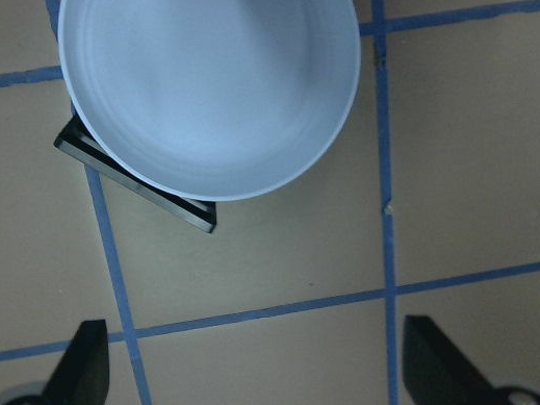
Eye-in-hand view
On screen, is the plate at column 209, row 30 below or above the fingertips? Above.
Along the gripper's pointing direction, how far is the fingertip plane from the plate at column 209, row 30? Approximately 0.205 m.
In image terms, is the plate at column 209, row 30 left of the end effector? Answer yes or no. yes
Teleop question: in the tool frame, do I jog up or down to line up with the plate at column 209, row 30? Up.
